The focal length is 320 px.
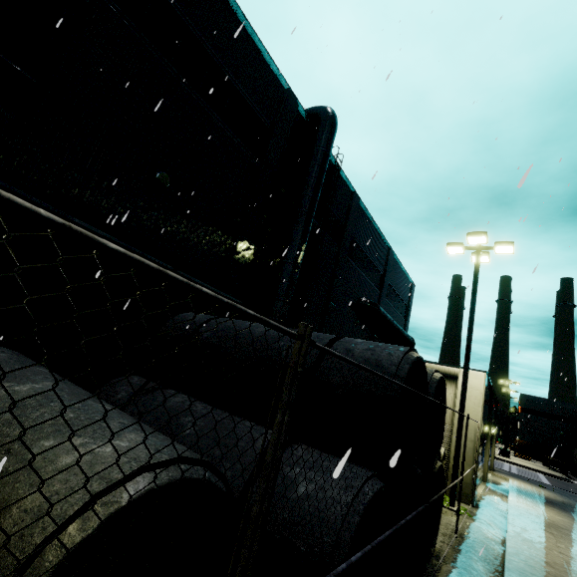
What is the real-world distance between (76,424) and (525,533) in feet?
43.5

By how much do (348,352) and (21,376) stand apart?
14.6ft

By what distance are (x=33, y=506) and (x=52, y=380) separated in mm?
2527

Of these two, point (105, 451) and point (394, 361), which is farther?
point (394, 361)

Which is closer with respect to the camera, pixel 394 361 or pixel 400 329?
pixel 394 361

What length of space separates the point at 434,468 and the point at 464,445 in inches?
114

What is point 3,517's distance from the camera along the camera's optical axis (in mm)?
2056

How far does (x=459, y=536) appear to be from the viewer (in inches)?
336

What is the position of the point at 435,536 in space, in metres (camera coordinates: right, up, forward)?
(3.32, -5.56, 7.19)

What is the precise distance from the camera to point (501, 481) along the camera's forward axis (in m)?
20.7

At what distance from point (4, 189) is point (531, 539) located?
16661 millimetres

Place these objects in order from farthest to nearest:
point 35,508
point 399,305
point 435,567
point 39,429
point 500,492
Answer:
point 399,305 → point 500,492 → point 435,567 → point 39,429 → point 35,508

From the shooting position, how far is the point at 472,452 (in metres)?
12.6

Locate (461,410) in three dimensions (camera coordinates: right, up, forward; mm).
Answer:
(6383, -4455, 11738)

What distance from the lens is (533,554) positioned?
826 cm

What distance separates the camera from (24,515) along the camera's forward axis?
201 cm

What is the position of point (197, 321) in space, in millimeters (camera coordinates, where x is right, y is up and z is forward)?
(-2053, -751, 7283)

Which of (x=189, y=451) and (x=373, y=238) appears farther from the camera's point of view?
(x=373, y=238)

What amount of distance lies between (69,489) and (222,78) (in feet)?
43.8

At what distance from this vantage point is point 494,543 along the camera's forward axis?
9110 mm

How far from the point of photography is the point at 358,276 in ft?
73.1

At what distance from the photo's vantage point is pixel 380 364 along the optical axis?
459 cm

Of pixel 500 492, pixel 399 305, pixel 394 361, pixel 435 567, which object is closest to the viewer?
pixel 394 361
